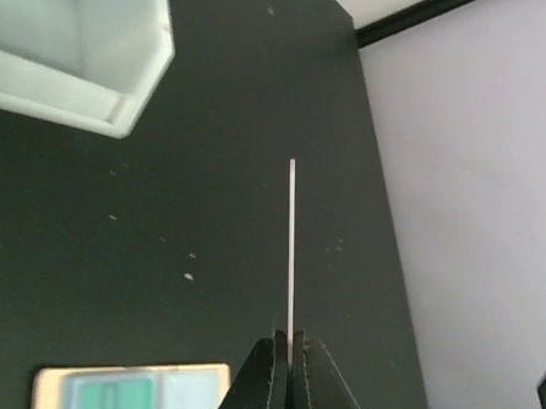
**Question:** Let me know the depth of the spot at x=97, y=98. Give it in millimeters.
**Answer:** 288 mm

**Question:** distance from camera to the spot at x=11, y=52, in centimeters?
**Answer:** 29.0 cm

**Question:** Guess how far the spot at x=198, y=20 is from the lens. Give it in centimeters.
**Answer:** 47.0 cm

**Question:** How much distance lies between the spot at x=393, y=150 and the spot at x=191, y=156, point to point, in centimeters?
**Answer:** 56.3 cm

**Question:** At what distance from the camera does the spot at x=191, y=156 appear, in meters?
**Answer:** 0.414 m

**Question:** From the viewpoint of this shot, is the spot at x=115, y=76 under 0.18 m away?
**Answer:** no

